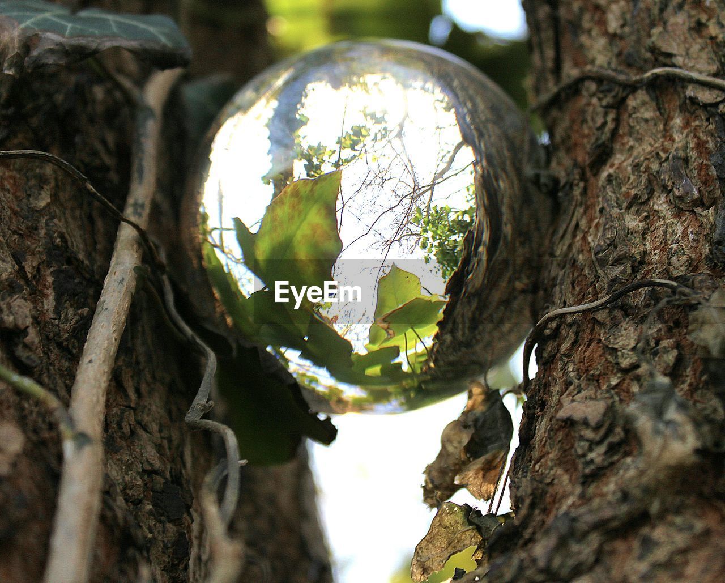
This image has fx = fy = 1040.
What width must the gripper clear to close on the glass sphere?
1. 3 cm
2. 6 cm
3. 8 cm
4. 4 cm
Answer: 3. 8 cm
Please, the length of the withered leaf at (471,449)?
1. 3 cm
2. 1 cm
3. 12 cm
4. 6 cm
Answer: 1. 3 cm
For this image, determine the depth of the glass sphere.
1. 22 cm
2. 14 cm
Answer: 1. 22 cm
